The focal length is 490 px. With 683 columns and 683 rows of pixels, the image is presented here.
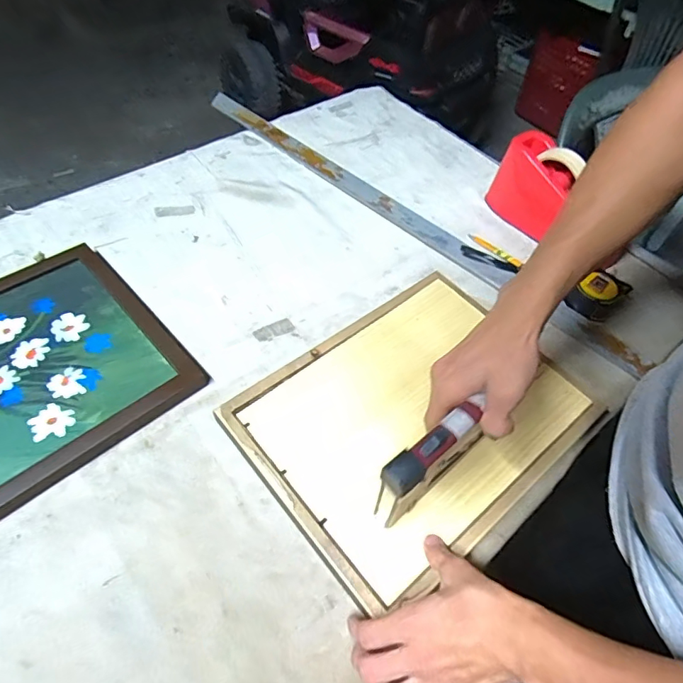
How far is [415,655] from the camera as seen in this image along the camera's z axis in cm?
33.9

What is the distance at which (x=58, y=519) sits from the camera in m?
0.437

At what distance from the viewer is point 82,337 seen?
53.5 cm

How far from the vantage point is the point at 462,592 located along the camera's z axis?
13.65 inches

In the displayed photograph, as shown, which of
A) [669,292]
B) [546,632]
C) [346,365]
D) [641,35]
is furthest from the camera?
[641,35]

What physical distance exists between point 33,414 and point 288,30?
190.8cm

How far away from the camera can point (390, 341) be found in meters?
0.565

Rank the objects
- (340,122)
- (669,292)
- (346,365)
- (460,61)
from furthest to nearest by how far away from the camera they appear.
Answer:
(460,61) > (340,122) > (669,292) > (346,365)

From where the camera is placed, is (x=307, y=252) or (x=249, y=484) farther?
(x=307, y=252)

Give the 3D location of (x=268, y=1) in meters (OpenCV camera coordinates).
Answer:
(-0.267, -1.254, 1.790)

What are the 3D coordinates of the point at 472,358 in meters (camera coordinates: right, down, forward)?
(0.101, 0.013, 0.375)

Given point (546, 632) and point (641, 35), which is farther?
point (641, 35)

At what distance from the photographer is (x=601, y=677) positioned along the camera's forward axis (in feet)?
0.891

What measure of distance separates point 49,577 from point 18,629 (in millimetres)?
40

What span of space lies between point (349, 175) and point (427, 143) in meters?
0.180

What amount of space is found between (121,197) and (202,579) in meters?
0.528

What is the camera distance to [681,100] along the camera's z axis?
0.331m

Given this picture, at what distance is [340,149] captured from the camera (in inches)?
32.10

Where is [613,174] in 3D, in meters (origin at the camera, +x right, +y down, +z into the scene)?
(0.198, -0.122, 0.355)

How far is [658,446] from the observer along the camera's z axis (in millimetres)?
348

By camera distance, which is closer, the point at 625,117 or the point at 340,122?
the point at 625,117

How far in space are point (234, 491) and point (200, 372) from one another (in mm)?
135

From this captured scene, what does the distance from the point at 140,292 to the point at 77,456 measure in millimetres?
219
